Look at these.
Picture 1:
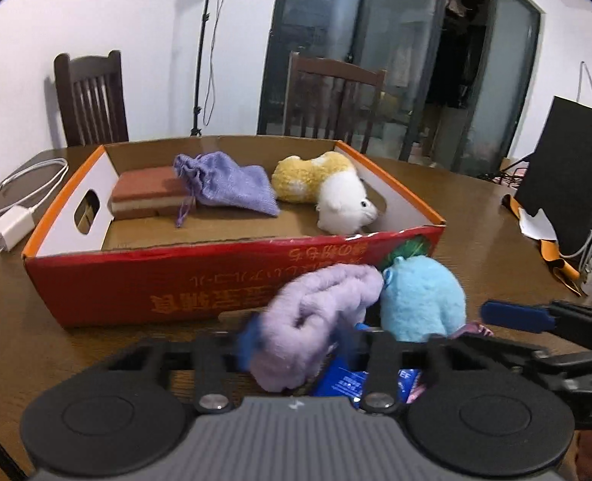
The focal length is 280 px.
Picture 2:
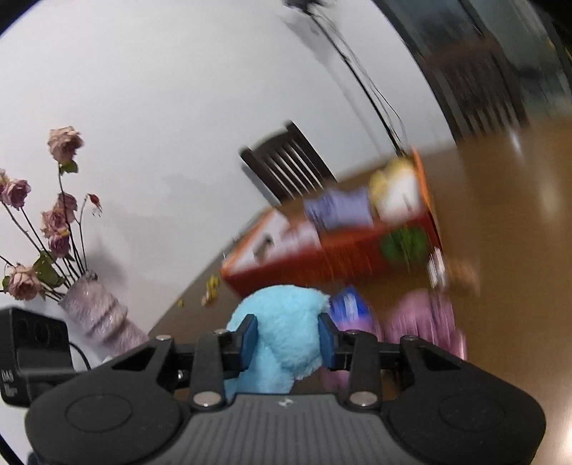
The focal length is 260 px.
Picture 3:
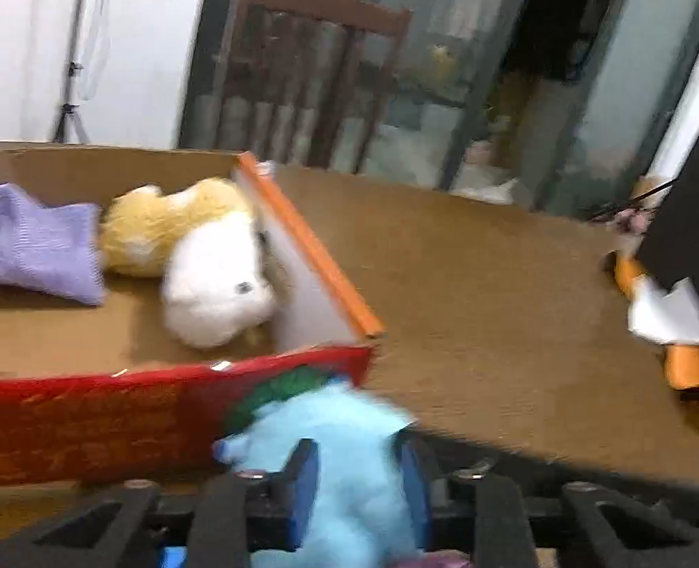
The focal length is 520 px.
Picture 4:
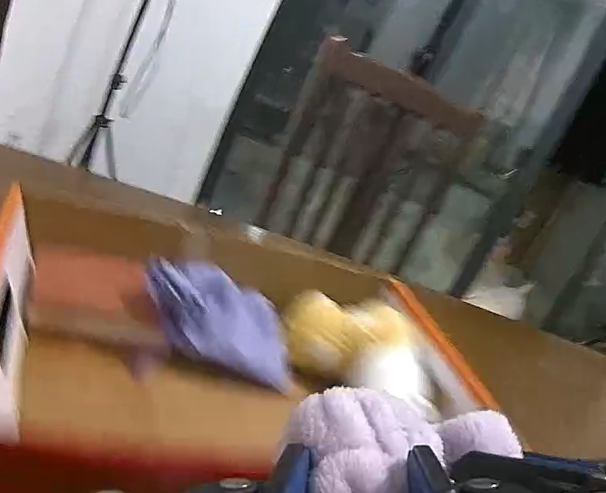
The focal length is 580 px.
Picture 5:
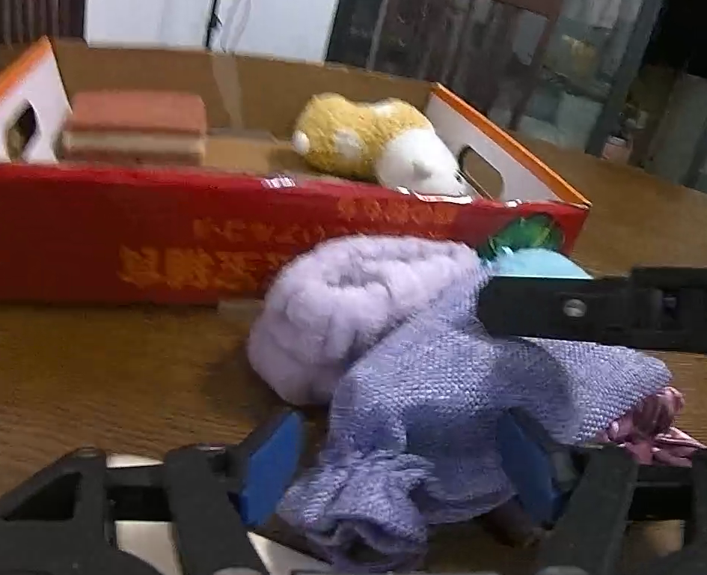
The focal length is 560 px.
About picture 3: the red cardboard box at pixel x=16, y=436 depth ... 6 inches.
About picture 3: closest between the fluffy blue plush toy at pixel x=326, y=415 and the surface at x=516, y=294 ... The fluffy blue plush toy at pixel x=326, y=415.
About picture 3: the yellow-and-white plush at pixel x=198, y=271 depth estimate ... 11 inches.
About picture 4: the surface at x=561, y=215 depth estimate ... 121 inches.
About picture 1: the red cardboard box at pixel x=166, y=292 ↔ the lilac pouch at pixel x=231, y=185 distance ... 6 inches.
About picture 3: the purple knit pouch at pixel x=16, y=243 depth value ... 10 inches.
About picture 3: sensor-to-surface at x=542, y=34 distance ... 116 inches.
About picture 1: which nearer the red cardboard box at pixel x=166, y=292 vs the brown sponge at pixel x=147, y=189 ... The red cardboard box.
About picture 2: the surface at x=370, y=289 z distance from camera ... 12 inches.
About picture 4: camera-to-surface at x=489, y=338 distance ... 26 inches.
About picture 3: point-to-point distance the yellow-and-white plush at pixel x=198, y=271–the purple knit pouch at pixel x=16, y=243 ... 5 inches.
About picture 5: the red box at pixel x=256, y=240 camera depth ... 9 inches.
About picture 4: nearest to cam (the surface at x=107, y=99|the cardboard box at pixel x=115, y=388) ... The cardboard box at pixel x=115, y=388.
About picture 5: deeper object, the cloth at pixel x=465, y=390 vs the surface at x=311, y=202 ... The surface at x=311, y=202.
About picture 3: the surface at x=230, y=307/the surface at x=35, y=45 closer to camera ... The surface at x=230, y=307.
